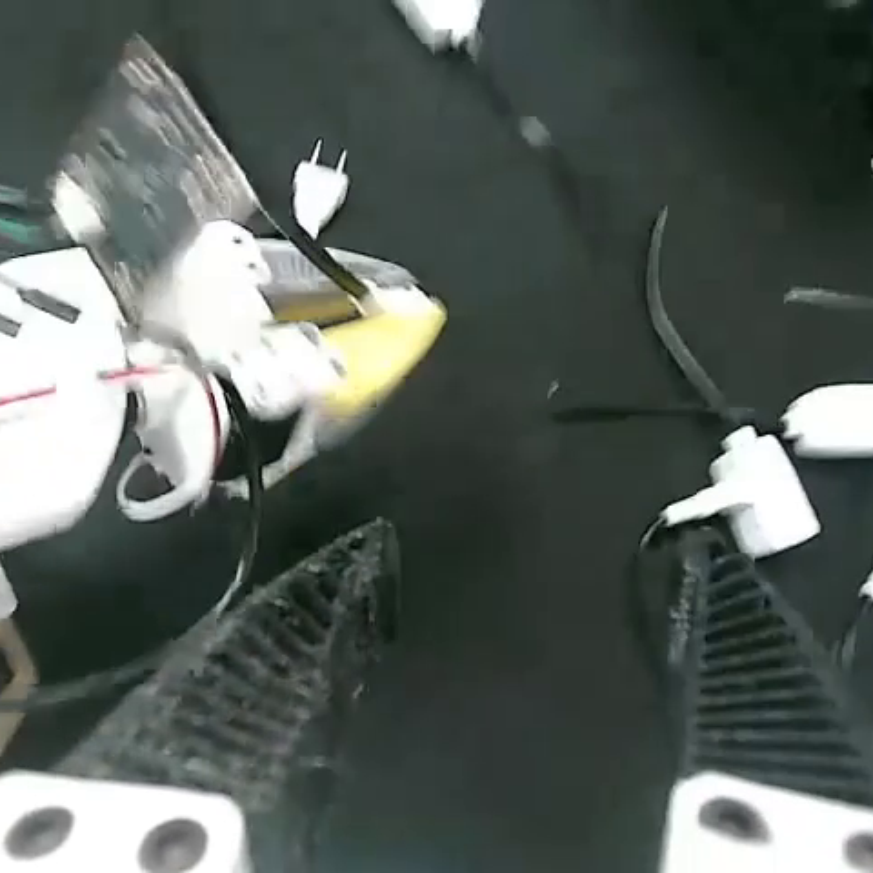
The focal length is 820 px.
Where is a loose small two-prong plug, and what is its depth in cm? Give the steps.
Location: (321, 182)
Endpoints: (295, 169), (343, 205)
Size in the image = sqrt((343 - 295)**2 + (205 - 169)**2) = 60 px
Actual size ~ 2.9 cm
Depth = focal length * actual size / size in the image = 820 * 2.9 / 60 = 39.6 cm
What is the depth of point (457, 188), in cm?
42.5
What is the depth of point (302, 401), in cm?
23.5
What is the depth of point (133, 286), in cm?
25.2
